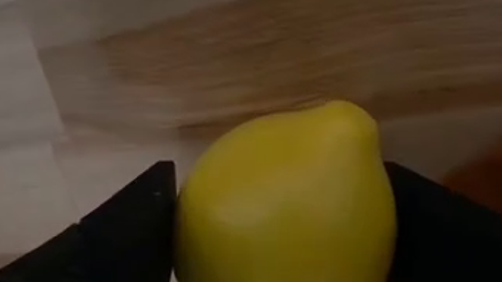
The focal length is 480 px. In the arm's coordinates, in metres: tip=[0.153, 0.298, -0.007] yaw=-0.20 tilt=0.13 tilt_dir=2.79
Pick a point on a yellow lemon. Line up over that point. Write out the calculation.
Yellow lemon: at (286, 226)
Spot straight below the gripper: (278, 188)
Offset right in the picture ≈ 0.003 m
Offset up in the picture ≈ 0.007 m (as if seen from straight overhead; perspective puts the point's pixel below the landing spot)
Picture right, in the arm's axes = (cos(yaw), sin(yaw)) = (cos(-0.20), sin(-0.20)) = (0.980, -0.199)
Picture up, in the arm's axes = (-sin(yaw), cos(yaw)) = (0.199, 0.980)
Move = offset right × picture right + offset up × picture up = 0.003 × (0.980, -0.199) + 0.007 × (0.199, 0.980) = (0.004, 0.006) m
New position = tip + move = (0.153, 0.298) + (0.004, 0.006) = (0.157, 0.304) m
Distance to move = √(0.004² + 0.006²) = 0.007 m
Lined up before moving (within 0.02 m)? 0.007 < 0.02, so yes
